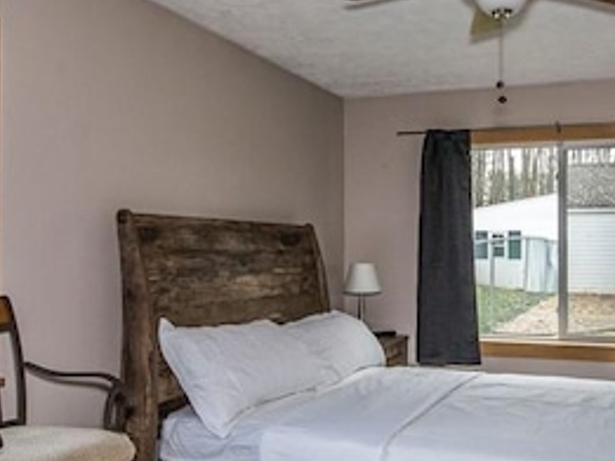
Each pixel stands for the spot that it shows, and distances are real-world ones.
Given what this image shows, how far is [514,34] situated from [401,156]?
5.29 feet

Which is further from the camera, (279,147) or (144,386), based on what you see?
(279,147)

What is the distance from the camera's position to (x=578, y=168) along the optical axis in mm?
4576

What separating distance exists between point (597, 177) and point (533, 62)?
103cm

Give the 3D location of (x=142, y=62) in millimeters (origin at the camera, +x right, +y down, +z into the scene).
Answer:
(-744, -785, 3375)

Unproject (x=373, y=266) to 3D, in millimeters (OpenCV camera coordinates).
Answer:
(499, 266, 4976)

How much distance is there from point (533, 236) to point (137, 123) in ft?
9.20

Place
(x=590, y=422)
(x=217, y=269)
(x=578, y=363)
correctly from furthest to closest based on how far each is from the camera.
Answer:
1. (x=578, y=363)
2. (x=217, y=269)
3. (x=590, y=422)

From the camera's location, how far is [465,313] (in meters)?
4.68

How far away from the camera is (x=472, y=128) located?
15.8 feet

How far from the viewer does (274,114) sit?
441 cm

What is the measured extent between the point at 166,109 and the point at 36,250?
1022 mm

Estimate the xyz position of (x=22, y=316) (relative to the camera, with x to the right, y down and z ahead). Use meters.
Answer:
(-1.04, 0.32, 2.77)

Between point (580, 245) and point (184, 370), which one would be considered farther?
point (580, 245)

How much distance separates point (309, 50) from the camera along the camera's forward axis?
406 cm

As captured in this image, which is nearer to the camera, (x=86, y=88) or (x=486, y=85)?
(x=86, y=88)

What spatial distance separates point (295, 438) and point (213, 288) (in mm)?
1073

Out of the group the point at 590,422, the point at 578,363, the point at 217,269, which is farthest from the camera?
the point at 578,363

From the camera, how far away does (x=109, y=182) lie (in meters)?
3.18

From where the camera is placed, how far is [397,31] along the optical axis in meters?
3.65

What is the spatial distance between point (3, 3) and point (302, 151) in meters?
2.29

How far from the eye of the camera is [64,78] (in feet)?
9.71

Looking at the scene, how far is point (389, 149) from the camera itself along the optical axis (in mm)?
5102
